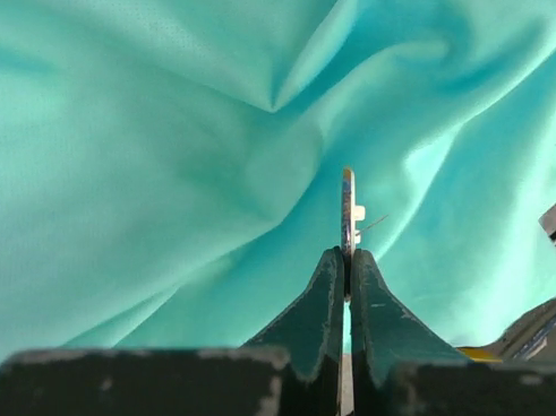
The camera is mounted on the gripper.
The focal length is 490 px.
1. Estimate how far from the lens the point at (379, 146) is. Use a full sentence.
Looking through the camera, the point at (379, 146) is about 20.9 centimeters away.
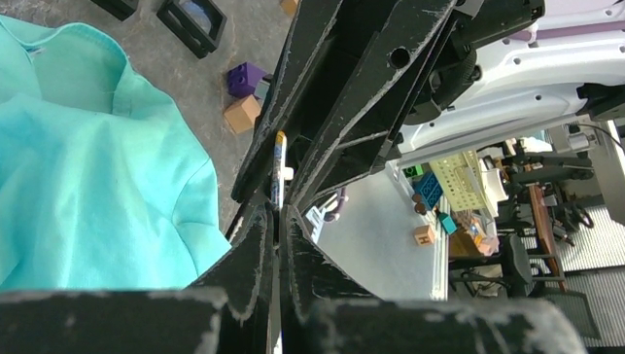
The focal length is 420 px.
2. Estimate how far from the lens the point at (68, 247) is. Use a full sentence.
Looking through the camera, the point at (68, 247) is about 24.8 centimeters away.
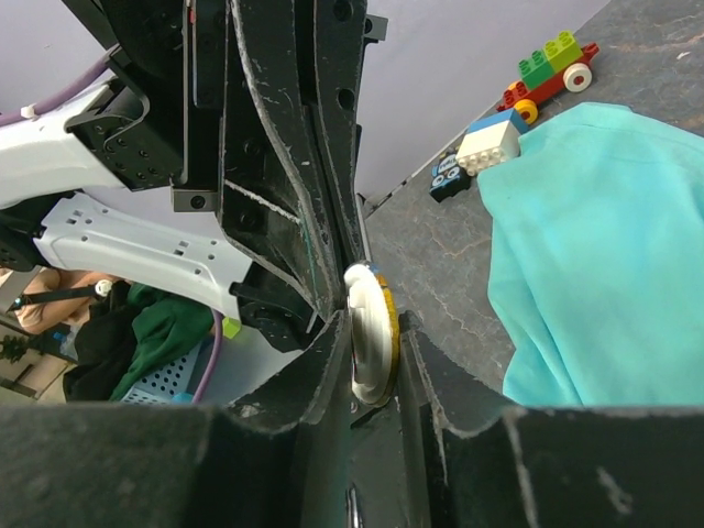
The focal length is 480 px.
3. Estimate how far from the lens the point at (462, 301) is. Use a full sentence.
Looking through the camera, the point at (462, 301) is about 44.8 centimeters away.
